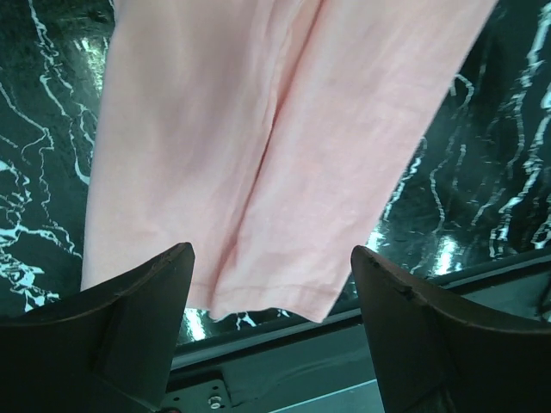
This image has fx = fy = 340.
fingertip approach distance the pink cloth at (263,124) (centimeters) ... 10
